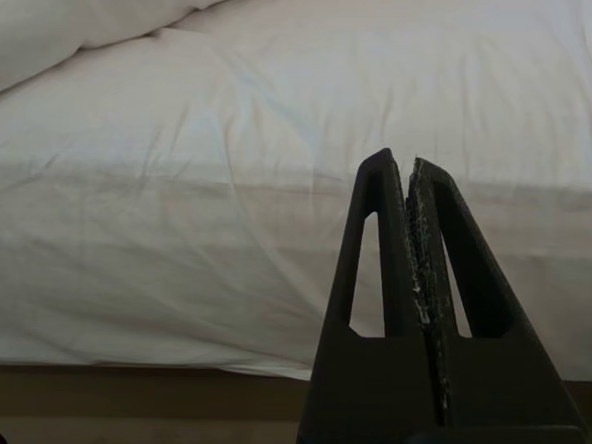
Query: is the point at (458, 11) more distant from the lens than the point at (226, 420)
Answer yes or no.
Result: No.
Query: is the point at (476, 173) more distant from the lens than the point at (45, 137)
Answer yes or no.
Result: No.
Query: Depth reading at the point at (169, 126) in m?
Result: I'd estimate 0.419 m.
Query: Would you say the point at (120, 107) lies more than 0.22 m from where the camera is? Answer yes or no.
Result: Yes.
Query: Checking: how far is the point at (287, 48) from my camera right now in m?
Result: Approximately 0.458 m.
